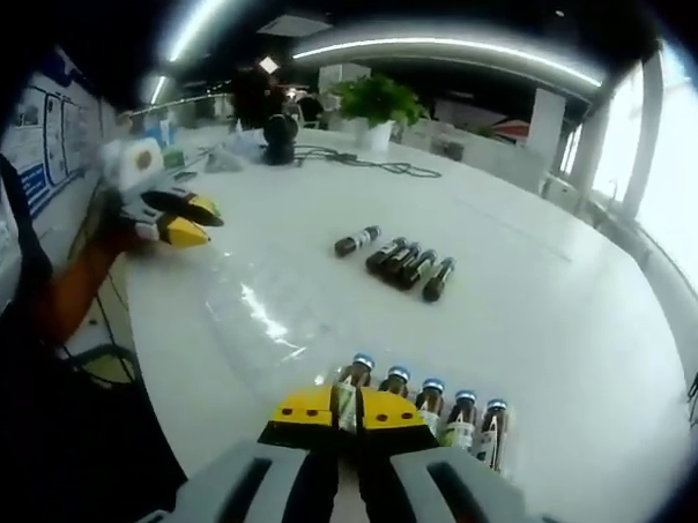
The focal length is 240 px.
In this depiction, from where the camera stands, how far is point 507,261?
0.304 metres

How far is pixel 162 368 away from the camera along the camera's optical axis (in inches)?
5.24

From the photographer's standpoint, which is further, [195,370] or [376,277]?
[376,277]

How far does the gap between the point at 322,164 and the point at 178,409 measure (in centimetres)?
63.7

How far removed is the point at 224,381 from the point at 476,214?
0.497 m

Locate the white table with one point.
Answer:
(573, 297)

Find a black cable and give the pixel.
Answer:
(365, 161)

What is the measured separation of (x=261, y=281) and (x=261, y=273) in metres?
0.013

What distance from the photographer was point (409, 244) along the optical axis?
0.927 feet

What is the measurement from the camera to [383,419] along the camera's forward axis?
0.254ft

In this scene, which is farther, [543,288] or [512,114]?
[512,114]

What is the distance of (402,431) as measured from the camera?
68 mm

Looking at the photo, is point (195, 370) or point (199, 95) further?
point (199, 95)

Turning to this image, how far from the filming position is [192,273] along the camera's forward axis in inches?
8.92

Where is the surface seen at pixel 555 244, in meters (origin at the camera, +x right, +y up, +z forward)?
(0.450, 0.043, 0.393)

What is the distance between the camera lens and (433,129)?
3.377m

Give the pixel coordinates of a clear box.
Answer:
(497, 430)

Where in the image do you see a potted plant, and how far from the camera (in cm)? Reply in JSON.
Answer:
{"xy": [377, 104], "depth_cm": 74.0}

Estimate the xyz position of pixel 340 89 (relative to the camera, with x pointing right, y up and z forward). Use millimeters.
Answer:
(-37, 654, 760)

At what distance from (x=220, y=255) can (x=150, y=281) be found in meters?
0.092

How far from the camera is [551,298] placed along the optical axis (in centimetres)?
24.2
